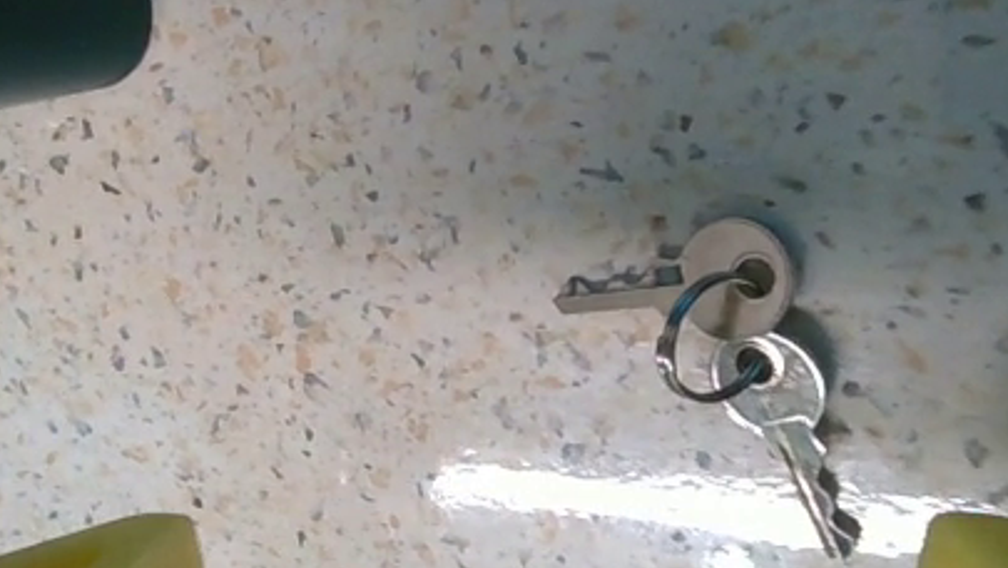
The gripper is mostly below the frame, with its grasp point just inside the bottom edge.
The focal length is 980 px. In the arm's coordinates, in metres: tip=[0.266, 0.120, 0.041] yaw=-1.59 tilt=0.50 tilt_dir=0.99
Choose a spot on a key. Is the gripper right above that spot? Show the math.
Key: pixel (730, 245)
Going straight down, the gripper lands at: (668, 426)
Error right in the image ≈ 0.008 m
Error up in the image ≈ 0.024 m
Image right, in the arm's axes = (cos(yaw), sin(yaw)) = (cos(-1.59), sin(-1.59)) = (-0.019, -1.000)
Image up, in the arm's axes = (-sin(yaw), cos(yaw)) = (1.000, -0.019)
Move = error right × image right + error up × image up = 0.008 × (-0.019, -1.000) + 0.024 × (1.000, -0.019) = (0.024, -0.008) m
New position = tip + move = (0.266, 0.120) + (0.024, -0.008) = (0.290, 0.112) m
Length of the move = √(0.024² + (-0.008)²) = 0.025 m
Lined up (within 0.02 m)? 0.025 ≥ 0.02, so no
